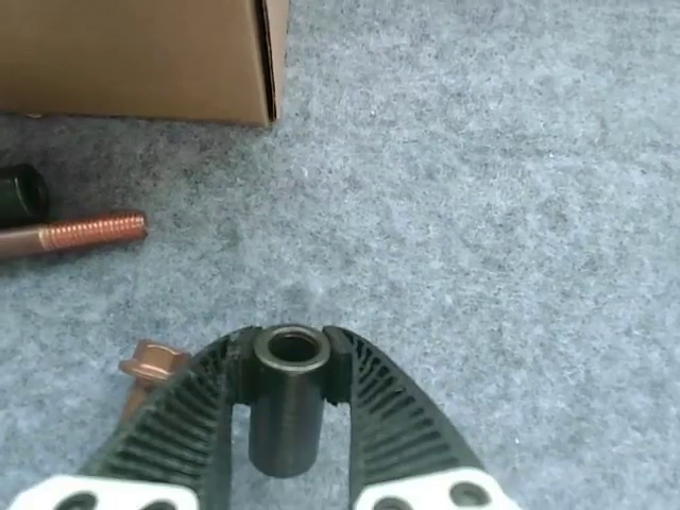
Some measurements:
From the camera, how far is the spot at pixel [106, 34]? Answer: Maybe 12.7 centimetres.
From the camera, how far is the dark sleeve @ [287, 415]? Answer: Maybe 11.1 centimetres.
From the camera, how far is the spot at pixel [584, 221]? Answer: Maybe 16.9 centimetres.
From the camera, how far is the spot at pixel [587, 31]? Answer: Maybe 19.4 centimetres.
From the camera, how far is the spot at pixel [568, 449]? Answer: Maybe 14.5 centimetres.
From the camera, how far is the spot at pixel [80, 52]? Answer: Maybe 13.5 centimetres.
